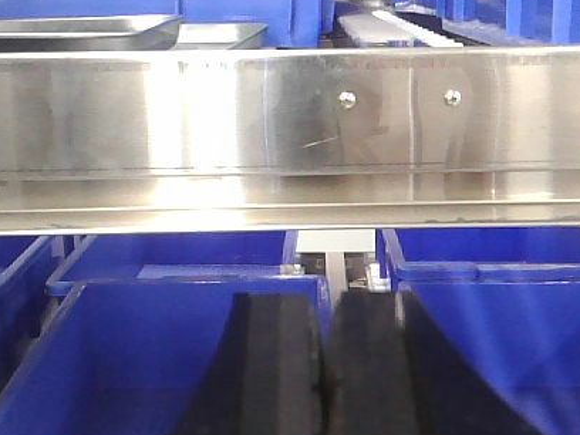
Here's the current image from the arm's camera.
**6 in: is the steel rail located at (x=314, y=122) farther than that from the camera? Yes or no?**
yes

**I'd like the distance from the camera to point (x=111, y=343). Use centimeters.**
102.1

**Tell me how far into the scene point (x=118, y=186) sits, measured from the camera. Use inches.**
14.8

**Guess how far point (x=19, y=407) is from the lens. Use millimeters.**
789

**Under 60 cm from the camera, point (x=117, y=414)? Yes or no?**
no

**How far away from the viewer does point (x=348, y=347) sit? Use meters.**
0.101

